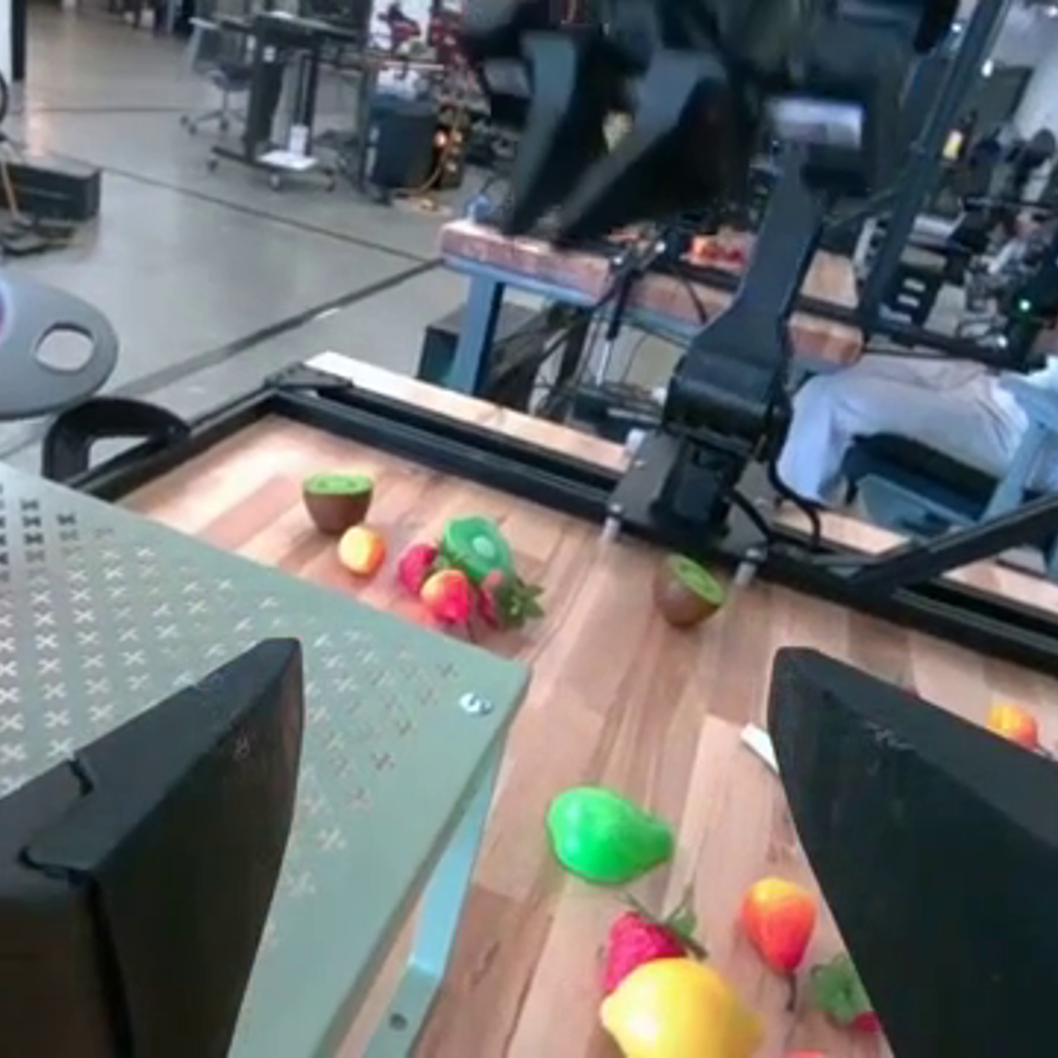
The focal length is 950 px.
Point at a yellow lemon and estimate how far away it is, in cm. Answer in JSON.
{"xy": [674, 1015], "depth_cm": 33.7}
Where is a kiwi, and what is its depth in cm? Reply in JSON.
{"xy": [336, 495], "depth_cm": 64.8}
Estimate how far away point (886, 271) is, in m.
1.814
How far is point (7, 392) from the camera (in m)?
0.224
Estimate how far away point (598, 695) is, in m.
0.562
